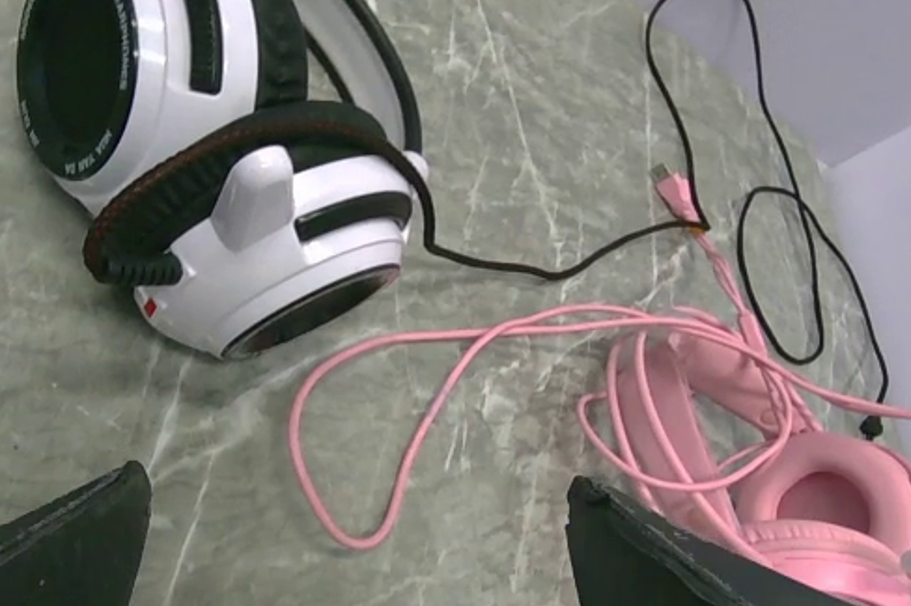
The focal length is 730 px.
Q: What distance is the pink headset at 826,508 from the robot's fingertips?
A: 37 centimetres from the fingertips.
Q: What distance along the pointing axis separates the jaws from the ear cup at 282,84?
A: About 13 centimetres along the axis.
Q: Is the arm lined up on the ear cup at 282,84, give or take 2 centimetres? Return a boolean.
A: false
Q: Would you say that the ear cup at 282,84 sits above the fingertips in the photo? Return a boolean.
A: True.
